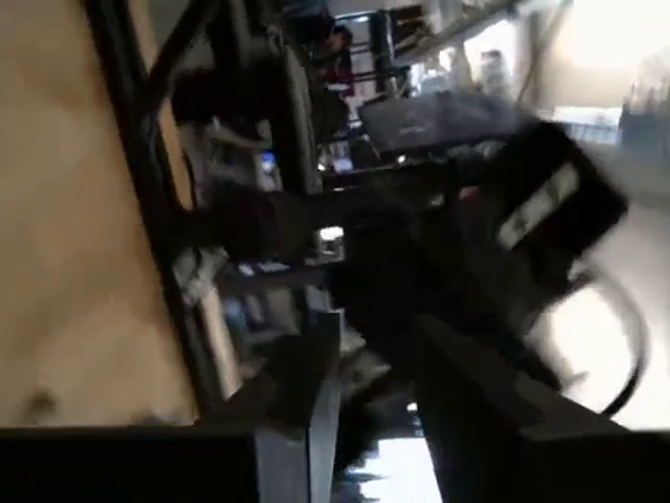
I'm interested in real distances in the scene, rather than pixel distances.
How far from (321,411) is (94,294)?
394 mm

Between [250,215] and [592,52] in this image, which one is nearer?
[250,215]

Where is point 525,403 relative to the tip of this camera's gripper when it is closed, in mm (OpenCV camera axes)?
(17, 2, -45)

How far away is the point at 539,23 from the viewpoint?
3.91m

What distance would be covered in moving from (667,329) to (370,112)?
3298mm

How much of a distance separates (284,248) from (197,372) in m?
0.21

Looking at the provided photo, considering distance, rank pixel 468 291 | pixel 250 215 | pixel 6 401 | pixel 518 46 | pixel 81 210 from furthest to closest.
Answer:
pixel 518 46
pixel 250 215
pixel 81 210
pixel 6 401
pixel 468 291

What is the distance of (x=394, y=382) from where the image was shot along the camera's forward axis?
0.21 m

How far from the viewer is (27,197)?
1.100 feet

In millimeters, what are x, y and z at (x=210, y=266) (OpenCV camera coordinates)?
(-156, 18, 563)

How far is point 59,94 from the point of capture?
15.68 inches

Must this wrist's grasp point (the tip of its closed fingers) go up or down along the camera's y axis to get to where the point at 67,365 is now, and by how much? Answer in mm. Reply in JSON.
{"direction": "down", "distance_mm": 71}

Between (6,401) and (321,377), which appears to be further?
(6,401)

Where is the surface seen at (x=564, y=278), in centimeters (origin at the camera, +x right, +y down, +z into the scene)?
(11.7, 1.4, 23.0)

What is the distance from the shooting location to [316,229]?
21.85 inches

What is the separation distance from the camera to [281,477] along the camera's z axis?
0.05m

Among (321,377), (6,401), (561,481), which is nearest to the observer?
(561,481)

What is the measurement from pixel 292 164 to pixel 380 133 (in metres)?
0.24

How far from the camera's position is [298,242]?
54.4 cm

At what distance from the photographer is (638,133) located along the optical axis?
318.7cm

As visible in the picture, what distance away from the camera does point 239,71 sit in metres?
0.89

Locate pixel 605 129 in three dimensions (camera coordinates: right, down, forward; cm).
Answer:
(204.8, -92.6, 341.3)

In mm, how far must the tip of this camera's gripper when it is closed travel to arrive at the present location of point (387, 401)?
117

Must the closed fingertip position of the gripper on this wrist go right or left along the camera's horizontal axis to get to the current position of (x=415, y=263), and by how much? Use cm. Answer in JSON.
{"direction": "right", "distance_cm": 2.6}

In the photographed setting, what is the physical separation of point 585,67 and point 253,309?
3.08 m

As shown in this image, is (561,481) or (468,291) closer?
(561,481)
